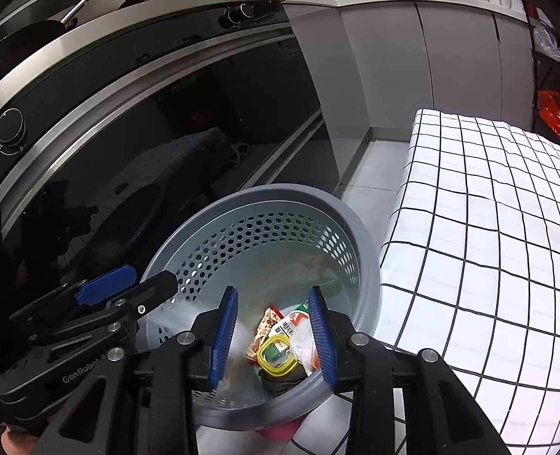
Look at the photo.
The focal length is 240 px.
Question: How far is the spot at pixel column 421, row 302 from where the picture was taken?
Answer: 15.3cm.

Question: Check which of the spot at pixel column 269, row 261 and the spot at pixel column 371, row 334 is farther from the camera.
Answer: The spot at pixel column 269, row 261.

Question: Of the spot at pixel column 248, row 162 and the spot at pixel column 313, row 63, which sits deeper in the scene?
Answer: The spot at pixel column 313, row 63.

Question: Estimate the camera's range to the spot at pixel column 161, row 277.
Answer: 13.7cm.

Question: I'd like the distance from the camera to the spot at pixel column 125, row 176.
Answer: 27.6cm.

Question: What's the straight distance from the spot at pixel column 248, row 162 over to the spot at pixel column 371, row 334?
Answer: 40.5cm.

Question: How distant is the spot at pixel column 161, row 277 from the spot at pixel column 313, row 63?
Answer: 72.5cm.

